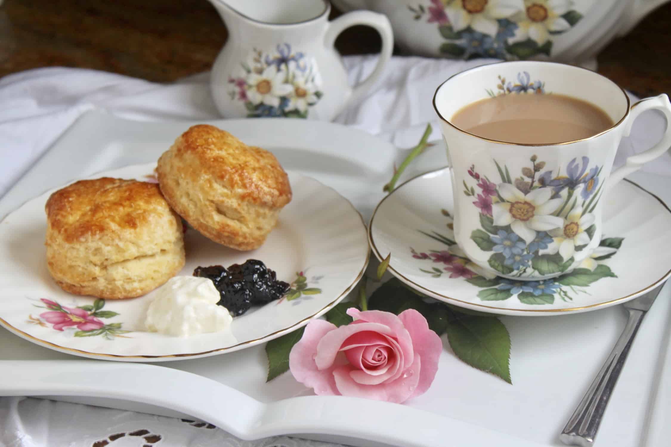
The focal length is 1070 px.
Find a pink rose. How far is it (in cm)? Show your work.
Location: (368, 356)
Edge pixels: (289, 360), (439, 353)
Apparent size = √((439 − 289)² + (360 − 353)²) = 150 px
Physical size ≈ 5.9 cm
Depth = focal length × physical size / apparent size = 1070 × 5.9 / 150 = 42.1 cm
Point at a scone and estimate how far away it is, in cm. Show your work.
Location: (113, 238)
Edge pixels: (47, 231), (182, 246)
Apparent size = √((182 − 47)² + (246 − 231)²) = 136 px
Physical size ≈ 6.1 cm
Depth = focal length × physical size / apparent size = 1070 × 6.1 / 136 = 48.0 cm
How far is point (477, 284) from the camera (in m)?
0.461
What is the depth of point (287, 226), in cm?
52.7
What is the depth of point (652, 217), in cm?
48.2
